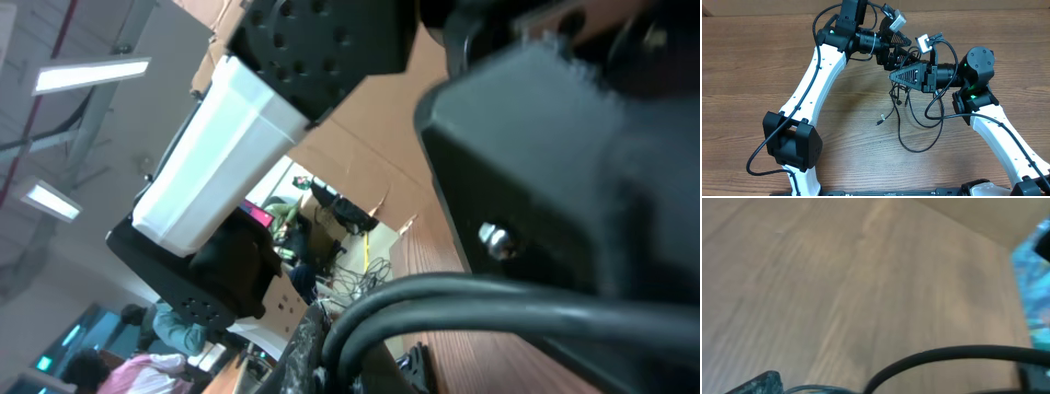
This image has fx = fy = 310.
| Euclidean distance the spot at (729, 249) to the spot at (712, 349) (mm) | 167 |
| sensor-to-spot at (846, 265) distance (mm) | 559 |
| the spot at (712, 349) depth (mm) | 388 |
| the spot at (951, 249) z-depth (mm) | 741 |
